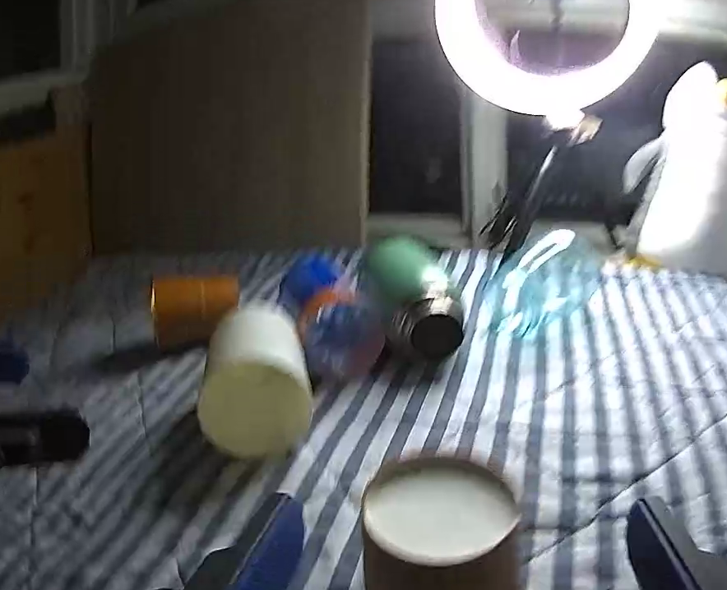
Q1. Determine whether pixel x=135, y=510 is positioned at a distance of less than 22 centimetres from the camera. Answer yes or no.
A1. no

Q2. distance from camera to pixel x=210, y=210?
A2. 77.5 centimetres or so.

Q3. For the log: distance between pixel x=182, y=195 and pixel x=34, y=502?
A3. Close to 58.2 centimetres.

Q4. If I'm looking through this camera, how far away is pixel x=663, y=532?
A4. Roughly 7.9 centimetres from the viewpoint.

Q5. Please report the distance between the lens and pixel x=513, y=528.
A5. Depth: 14.7 centimetres.

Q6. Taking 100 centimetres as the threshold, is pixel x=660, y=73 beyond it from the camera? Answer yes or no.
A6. no

